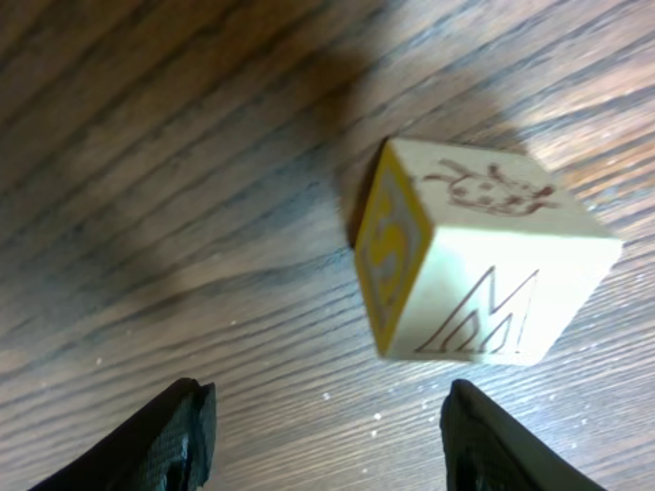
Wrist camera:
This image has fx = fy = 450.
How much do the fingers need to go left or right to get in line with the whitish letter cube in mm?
26 to the right
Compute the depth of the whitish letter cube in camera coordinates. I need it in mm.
64
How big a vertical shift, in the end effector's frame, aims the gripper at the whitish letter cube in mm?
43 up
